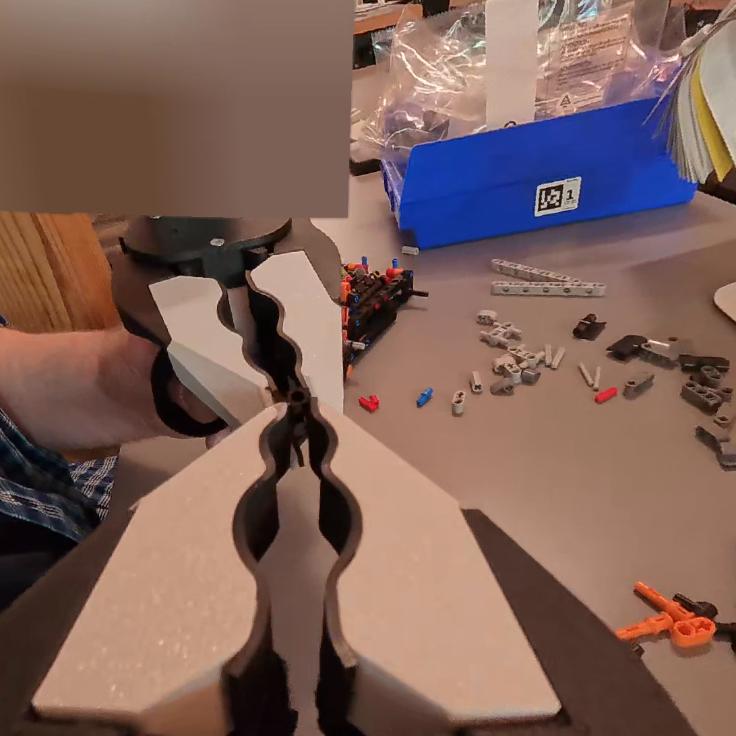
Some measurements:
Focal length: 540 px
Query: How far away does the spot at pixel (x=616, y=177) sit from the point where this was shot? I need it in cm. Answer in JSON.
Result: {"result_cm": 58.6}
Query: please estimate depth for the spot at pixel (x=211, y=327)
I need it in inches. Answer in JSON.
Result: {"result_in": 7.3}
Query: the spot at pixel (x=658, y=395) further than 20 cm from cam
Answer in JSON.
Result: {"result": true}
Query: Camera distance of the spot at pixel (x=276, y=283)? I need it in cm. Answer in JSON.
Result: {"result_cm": 21.0}
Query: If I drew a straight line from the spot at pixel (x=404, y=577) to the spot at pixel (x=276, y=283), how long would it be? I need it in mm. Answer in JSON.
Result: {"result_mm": 151}
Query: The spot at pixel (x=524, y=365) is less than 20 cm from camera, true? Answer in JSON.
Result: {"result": false}
